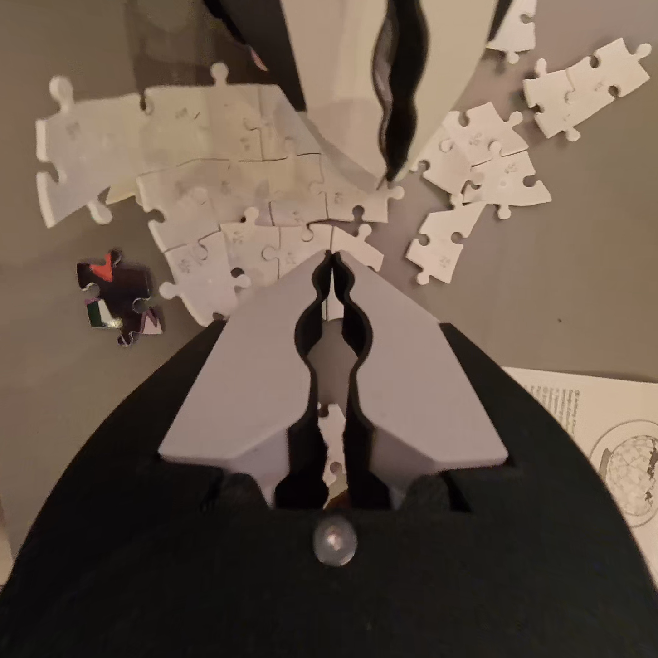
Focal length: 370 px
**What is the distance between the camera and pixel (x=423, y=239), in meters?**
0.163 meters

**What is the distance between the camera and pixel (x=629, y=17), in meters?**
0.156 meters

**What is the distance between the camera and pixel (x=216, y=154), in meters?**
0.147 meters

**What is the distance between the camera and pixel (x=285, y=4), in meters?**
0.077 meters

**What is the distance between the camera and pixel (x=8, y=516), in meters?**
0.162 meters

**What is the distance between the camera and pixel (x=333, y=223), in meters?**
0.158 meters

